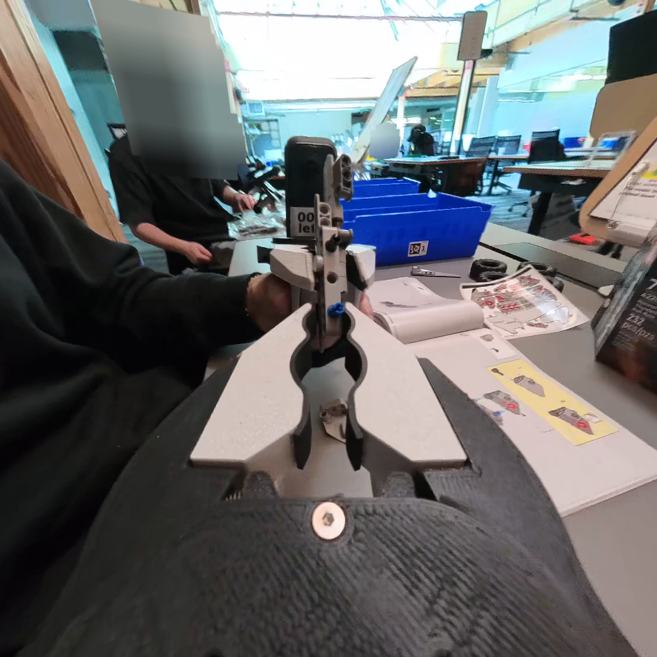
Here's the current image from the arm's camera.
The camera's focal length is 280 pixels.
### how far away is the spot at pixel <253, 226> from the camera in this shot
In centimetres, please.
90.0 cm

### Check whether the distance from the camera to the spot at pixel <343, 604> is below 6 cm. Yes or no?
yes

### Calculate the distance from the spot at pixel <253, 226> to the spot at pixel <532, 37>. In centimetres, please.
717.1 cm

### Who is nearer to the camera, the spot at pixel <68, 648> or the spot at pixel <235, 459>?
the spot at pixel <68, 648>

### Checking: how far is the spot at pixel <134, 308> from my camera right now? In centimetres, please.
32.9 cm

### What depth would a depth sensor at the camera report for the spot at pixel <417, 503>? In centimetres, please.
5.2 cm

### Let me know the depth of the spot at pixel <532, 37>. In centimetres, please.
477.7 cm

